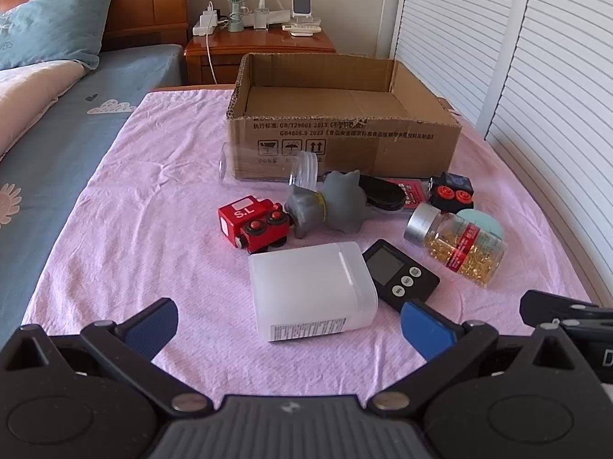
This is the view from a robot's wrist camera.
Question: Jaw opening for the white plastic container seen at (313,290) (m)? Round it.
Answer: 0.08 m

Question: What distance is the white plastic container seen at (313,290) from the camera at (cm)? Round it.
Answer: 23 cm

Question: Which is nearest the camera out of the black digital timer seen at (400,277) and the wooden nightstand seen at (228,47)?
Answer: The black digital timer

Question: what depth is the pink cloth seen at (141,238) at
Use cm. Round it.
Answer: 31 cm

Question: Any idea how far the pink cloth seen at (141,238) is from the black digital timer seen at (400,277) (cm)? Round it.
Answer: 24 cm

